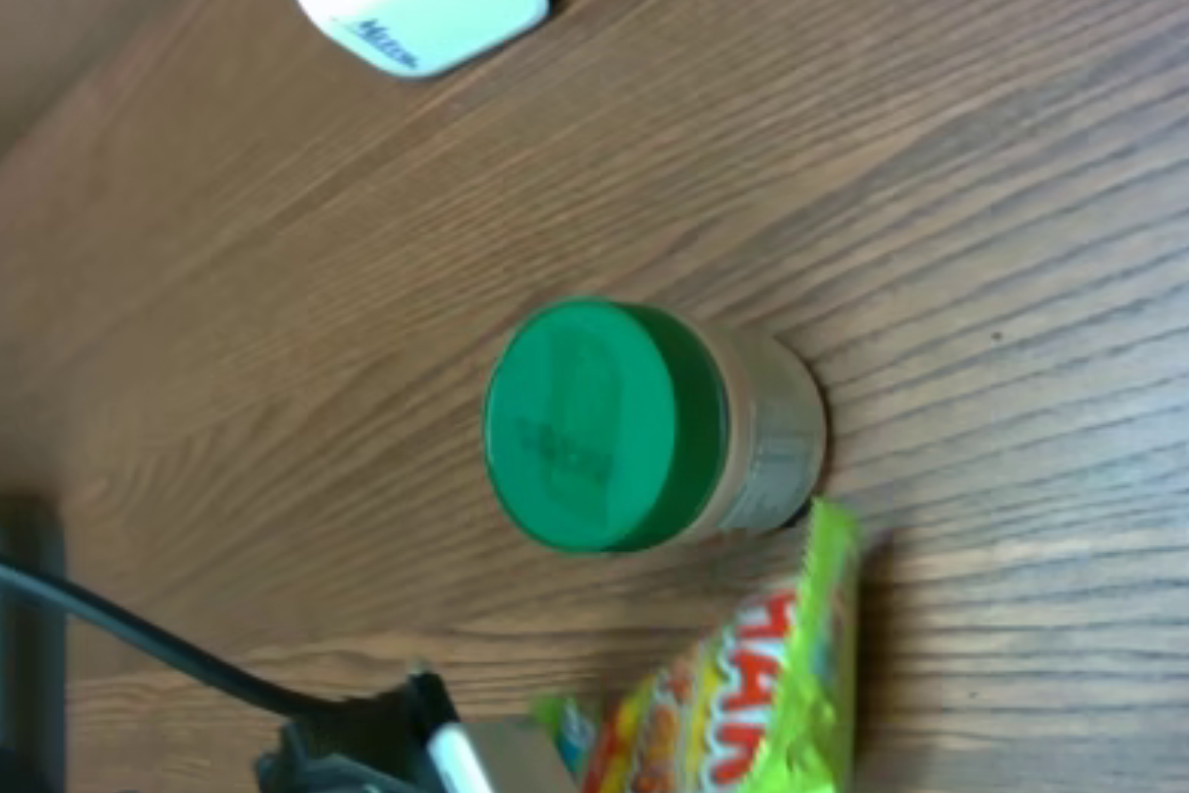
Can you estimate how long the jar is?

9.9cm

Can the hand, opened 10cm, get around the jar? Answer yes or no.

Yes

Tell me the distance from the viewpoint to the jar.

23.9cm

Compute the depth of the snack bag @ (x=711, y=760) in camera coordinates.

26.3cm

